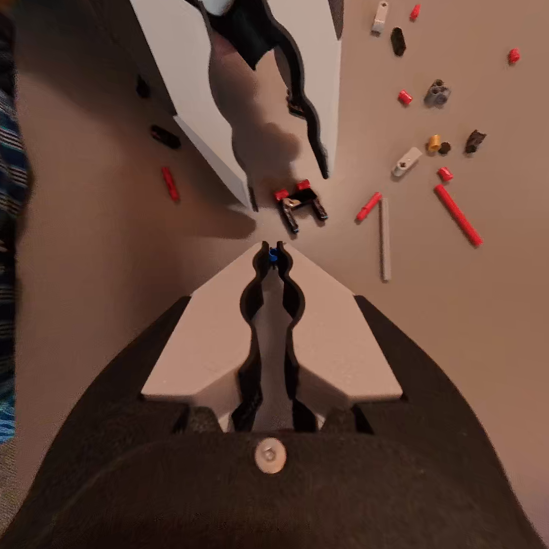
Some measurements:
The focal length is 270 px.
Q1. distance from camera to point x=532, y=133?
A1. The camera is 19.7 centimetres from point x=532, y=133.

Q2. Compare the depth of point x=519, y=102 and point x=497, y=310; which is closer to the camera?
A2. Point x=497, y=310 is closer.

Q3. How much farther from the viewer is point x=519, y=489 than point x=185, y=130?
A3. Point x=519, y=489 is 2.0 centimetres farther back.

